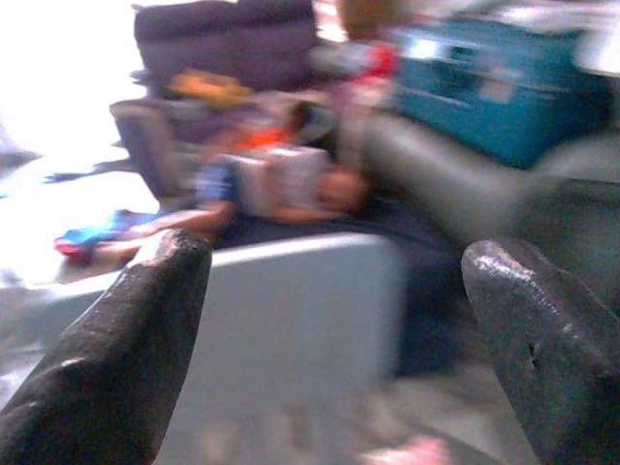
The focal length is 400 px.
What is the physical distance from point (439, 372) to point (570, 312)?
36.81 inches

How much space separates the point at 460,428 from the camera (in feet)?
2.66

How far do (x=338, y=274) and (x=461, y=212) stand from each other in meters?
0.63

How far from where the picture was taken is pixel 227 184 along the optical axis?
41.03 inches

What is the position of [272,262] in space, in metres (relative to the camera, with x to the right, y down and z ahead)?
(-0.036, 0.027, 0.360)

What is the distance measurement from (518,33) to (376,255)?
0.73 m

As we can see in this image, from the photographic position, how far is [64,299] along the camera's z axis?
33.5cm

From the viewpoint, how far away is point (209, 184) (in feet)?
3.47

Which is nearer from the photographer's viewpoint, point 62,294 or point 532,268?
point 532,268

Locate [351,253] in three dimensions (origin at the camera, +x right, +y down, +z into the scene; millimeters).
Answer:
(36, 20, 372)

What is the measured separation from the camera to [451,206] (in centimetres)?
94.2

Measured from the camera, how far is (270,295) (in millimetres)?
369

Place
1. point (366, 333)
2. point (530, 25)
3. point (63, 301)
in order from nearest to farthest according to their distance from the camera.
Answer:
point (63, 301) → point (366, 333) → point (530, 25)

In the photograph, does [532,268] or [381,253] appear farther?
[381,253]

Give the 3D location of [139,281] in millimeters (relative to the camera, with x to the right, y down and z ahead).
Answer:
(-30, 9, 69)

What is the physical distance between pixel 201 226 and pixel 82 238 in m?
0.55

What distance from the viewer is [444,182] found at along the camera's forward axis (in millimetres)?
955

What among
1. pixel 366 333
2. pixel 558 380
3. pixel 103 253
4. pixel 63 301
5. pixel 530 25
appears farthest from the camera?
pixel 103 253

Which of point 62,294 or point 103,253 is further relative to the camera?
point 103,253

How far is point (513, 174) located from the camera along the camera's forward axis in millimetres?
837

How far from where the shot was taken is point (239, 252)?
0.37m

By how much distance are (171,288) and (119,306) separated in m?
0.01

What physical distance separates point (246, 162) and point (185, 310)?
104.4 centimetres
